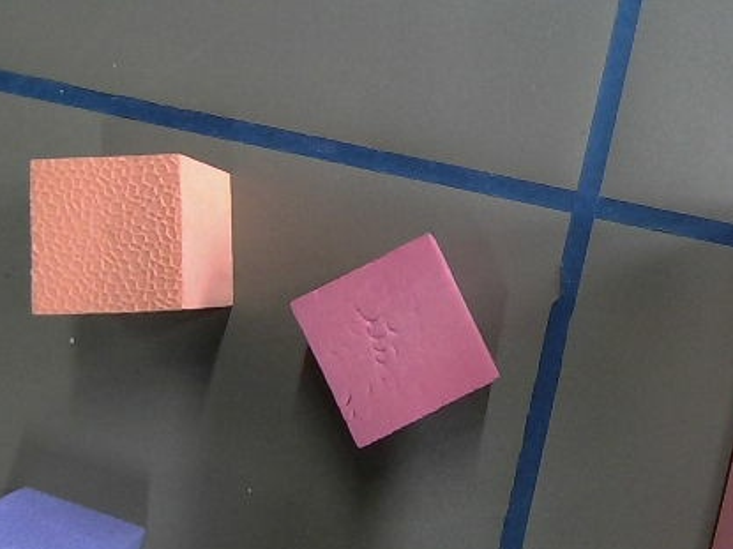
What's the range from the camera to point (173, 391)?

Around 38.2 centimetres.

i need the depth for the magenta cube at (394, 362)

Around 30.9 centimetres.

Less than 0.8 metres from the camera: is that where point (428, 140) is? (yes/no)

Yes.

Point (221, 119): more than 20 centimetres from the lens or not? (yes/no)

Yes.

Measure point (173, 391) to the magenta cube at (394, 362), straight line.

Around 12.3 centimetres.

